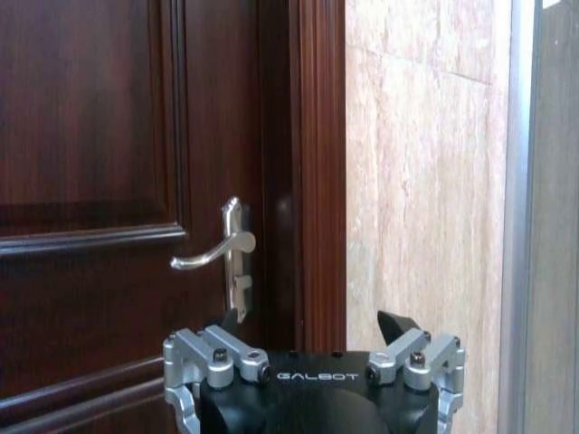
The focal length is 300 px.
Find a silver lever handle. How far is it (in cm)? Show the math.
Location: (242, 241)
Edge pixels: (171, 263), (254, 239)
Size in pixels = √((254 - 171)² + (263 - 239)²) = 86 px
Physical size ≈ 11.5 cm
Depth = focal length · physical size / size in pixels = 300 · 11.5 / 86 = 40.1 cm
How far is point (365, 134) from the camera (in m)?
0.448
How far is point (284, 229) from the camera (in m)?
0.429
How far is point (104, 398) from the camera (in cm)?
38.1
